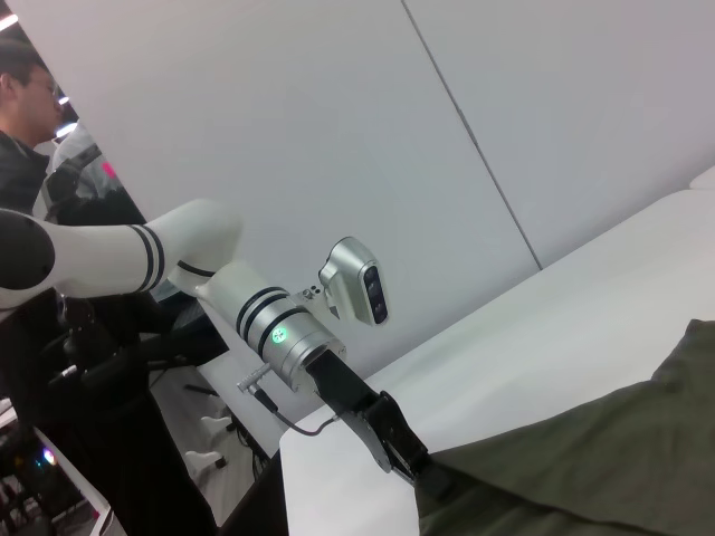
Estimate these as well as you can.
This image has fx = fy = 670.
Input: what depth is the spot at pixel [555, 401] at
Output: 56.0cm
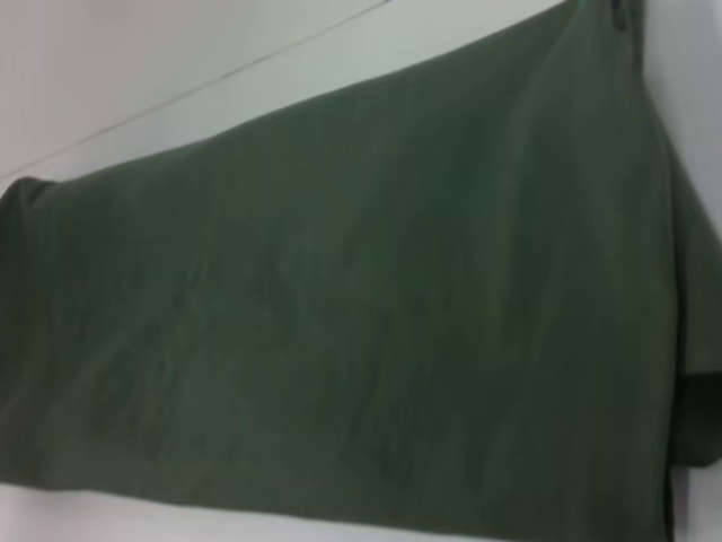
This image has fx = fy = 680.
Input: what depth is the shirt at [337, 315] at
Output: 32.5cm
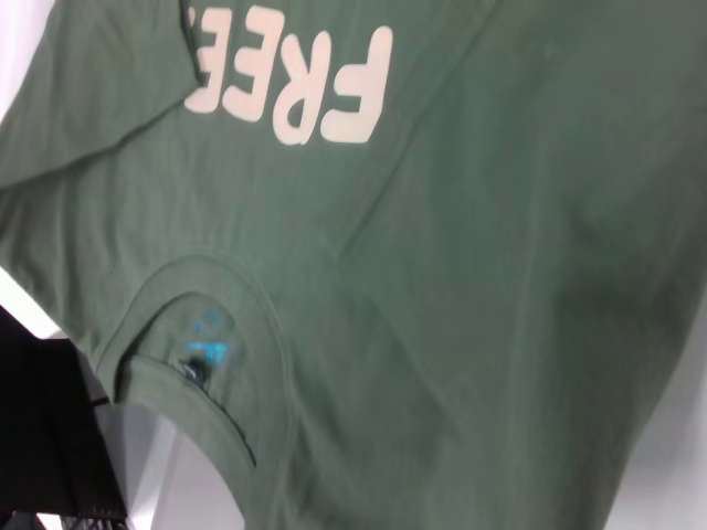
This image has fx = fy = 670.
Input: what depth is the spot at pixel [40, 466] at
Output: 70.5cm
